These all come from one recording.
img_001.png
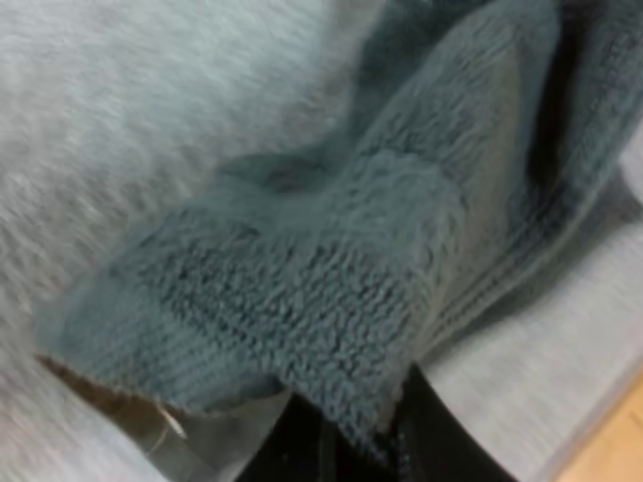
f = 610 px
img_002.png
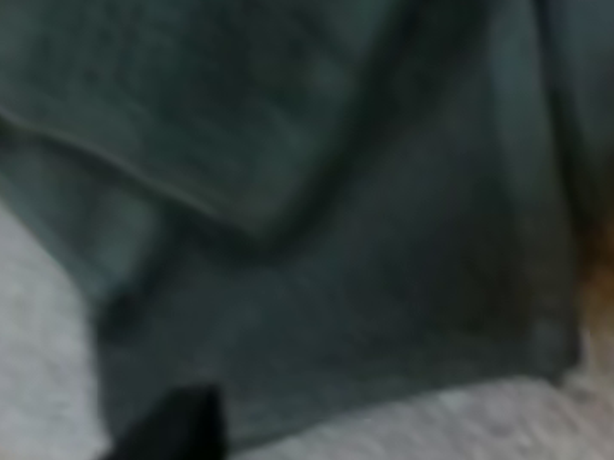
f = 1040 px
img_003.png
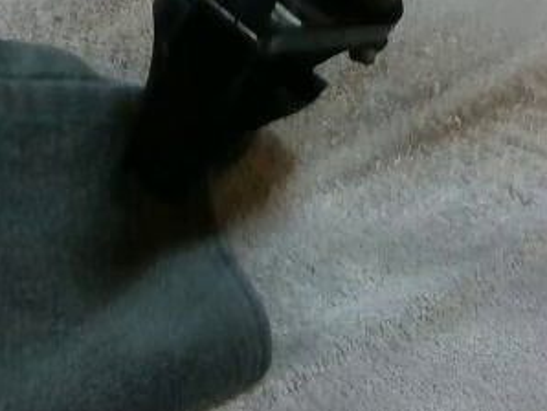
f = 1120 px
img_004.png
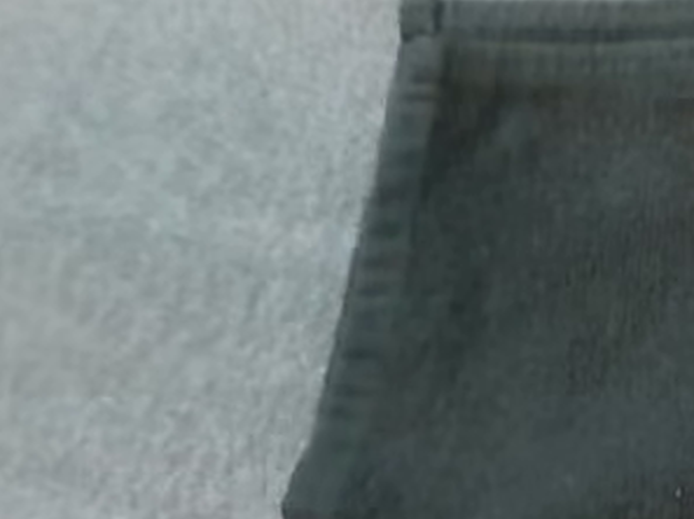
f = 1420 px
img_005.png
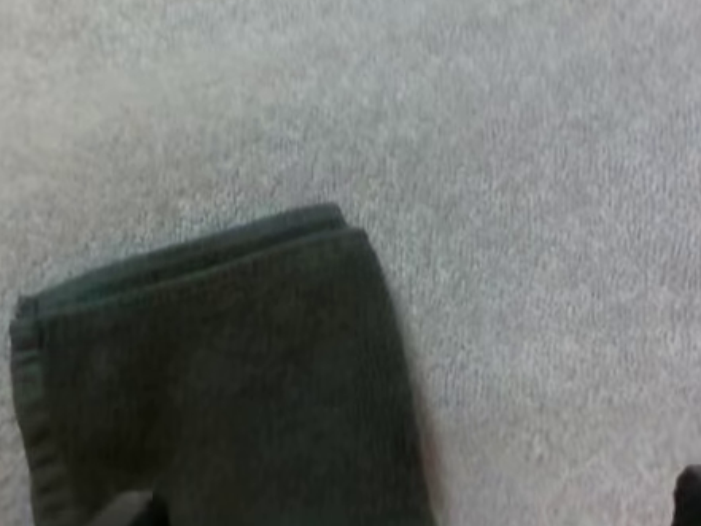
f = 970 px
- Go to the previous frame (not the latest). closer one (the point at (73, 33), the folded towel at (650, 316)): The folded towel at (650, 316)
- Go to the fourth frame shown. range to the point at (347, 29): 0.438 metres
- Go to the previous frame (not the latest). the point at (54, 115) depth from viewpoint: 0.472 metres
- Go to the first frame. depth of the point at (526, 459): 0.304 metres
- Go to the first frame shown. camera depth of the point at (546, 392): 0.305 metres
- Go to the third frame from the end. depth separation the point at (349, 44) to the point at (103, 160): 0.062 metres
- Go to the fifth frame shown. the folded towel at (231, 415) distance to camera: 0.341 metres
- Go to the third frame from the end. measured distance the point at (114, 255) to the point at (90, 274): 0.011 metres
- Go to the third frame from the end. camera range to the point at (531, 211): 0.444 metres
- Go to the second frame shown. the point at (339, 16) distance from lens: 0.231 metres
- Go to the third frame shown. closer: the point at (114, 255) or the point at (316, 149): The point at (114, 255)
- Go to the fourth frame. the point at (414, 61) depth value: 0.416 metres
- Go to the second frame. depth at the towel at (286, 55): 0.236 metres
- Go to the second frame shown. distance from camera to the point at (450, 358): 0.241 metres
